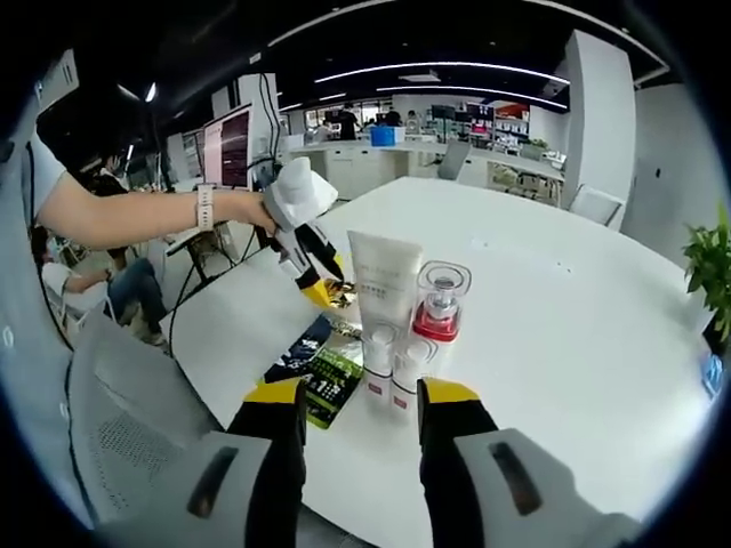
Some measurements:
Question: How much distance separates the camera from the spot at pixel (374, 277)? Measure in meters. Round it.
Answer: 0.19

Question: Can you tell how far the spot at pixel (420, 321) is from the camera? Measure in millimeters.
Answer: 180

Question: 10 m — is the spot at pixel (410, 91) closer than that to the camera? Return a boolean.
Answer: True

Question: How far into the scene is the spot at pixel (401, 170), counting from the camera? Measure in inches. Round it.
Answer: 113

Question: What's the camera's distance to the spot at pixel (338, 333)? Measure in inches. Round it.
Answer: 13

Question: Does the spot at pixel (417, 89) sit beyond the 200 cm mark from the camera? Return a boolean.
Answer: True

